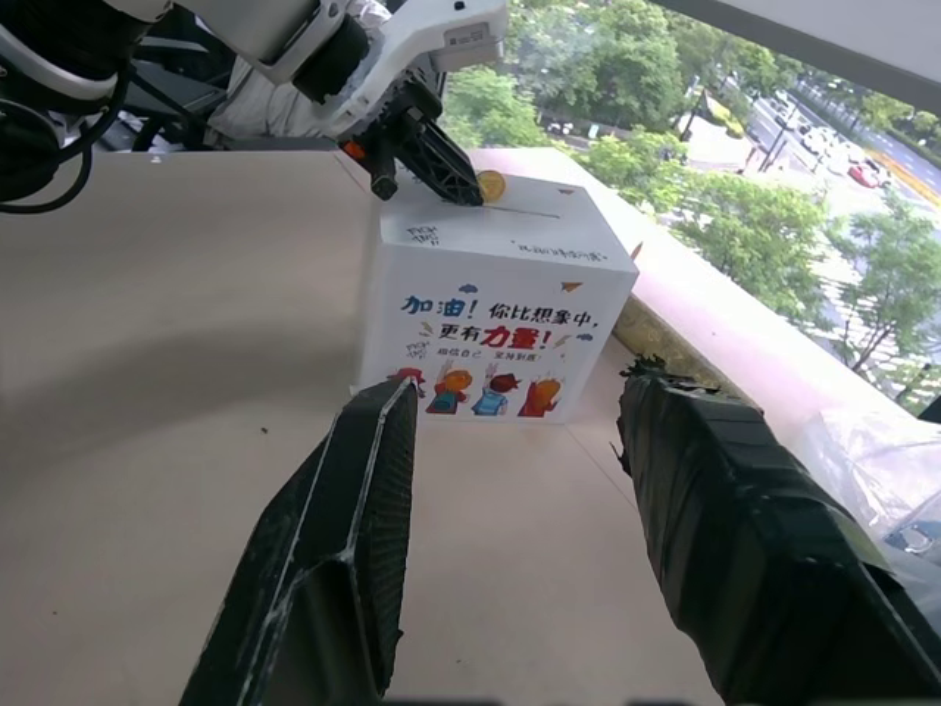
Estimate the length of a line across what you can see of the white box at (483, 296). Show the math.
True size ≈ 17.5 cm
Endpoints: (364, 289), (623, 306)
Size in pixels = sqrt((623 - 364)^2 + (306 - 289)^2) = 260 px
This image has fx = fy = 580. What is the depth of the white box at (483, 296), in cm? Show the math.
Depth = focal length * true size / size in pixels = 580 * 17.5 / 260 = 39.0 cm
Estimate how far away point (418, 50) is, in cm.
31.2
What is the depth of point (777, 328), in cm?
62.0
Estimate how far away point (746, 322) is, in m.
0.616
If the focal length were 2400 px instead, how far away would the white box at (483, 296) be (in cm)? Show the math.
Depth = focal length * true size / size in pixels = 2400 * 17.5 / 260 = 161.5 cm
